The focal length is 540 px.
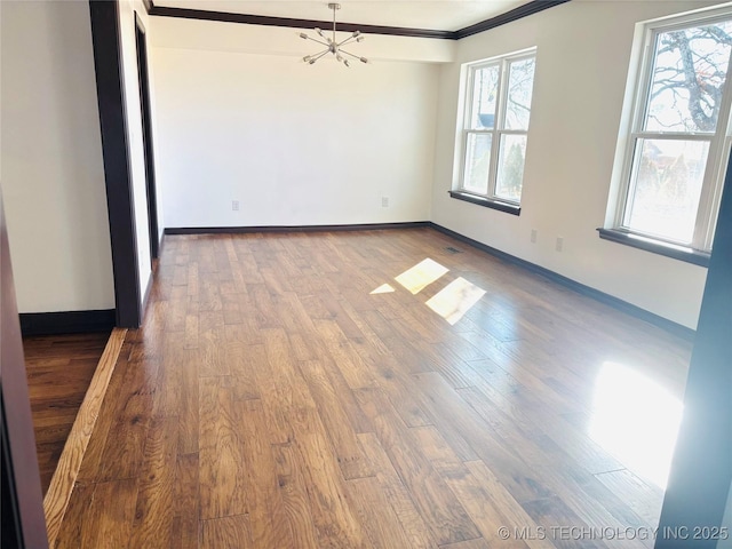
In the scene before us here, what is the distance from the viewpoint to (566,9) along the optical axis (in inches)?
177

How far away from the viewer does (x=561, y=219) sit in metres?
4.71

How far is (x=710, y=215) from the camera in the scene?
340 cm

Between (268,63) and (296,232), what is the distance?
1.99 m

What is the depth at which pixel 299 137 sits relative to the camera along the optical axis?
256 inches

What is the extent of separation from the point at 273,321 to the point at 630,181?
9.37 feet

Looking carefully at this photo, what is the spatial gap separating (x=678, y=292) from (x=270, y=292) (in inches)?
115

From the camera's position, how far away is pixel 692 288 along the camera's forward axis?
3.47m

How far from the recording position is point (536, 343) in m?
3.37

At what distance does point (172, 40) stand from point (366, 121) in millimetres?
2370

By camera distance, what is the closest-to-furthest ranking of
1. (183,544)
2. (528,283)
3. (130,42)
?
(183,544) → (130,42) → (528,283)

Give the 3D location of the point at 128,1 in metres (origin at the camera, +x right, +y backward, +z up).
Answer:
(-1.65, -3.72, 1.89)

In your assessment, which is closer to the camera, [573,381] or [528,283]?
[573,381]

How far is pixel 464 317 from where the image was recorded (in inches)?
151

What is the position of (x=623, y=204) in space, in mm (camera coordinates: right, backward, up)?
(1984, -4129, 541)

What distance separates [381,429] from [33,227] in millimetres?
2462

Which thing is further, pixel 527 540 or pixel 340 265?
pixel 340 265

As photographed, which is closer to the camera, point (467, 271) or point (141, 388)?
point (141, 388)

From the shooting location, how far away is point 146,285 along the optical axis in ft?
13.1

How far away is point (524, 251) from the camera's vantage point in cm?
524

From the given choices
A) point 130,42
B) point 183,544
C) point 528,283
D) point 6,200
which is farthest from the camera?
point 528,283

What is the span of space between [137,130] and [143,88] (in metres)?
0.96

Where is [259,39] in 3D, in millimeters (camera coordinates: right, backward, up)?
(-1153, -5785, 2533)
